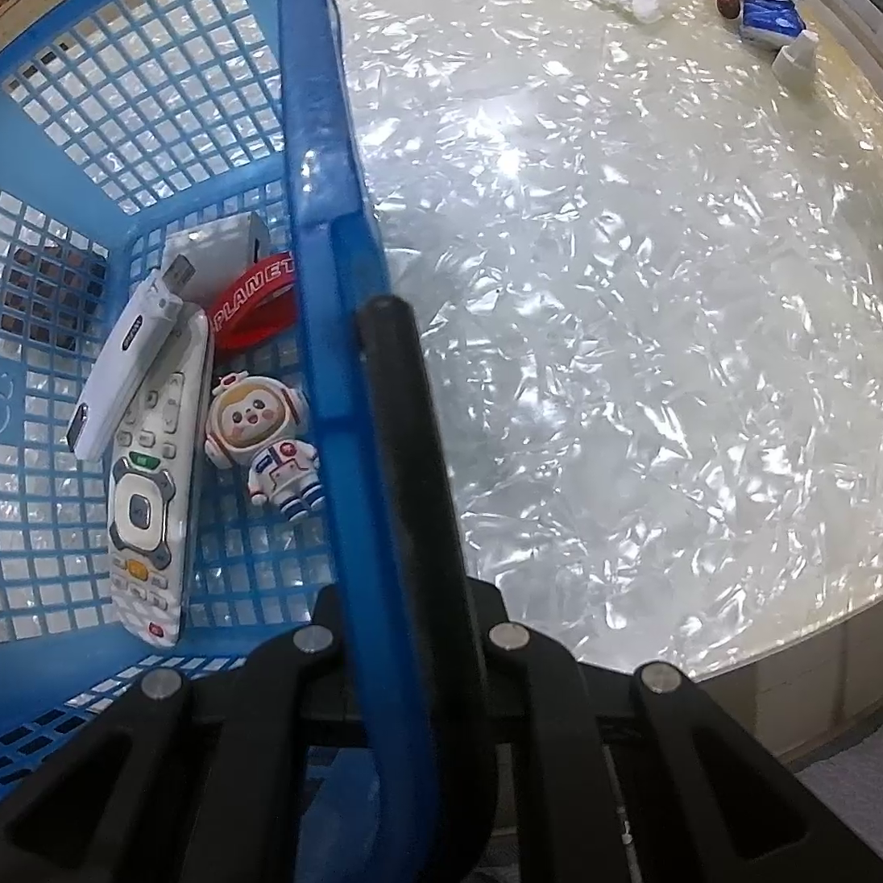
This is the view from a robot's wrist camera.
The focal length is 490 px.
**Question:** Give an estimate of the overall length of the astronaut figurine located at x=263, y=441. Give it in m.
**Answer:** about 0.051 m

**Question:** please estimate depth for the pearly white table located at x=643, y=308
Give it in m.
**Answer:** about 0.187 m

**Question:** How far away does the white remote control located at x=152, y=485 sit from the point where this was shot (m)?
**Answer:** about 0.176 m

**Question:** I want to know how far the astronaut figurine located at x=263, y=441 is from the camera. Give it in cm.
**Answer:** about 17.4 cm

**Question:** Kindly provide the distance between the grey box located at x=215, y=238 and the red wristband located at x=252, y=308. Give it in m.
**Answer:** about 0.043 m

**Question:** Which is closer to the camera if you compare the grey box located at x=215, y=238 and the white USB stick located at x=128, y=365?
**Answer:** the white USB stick

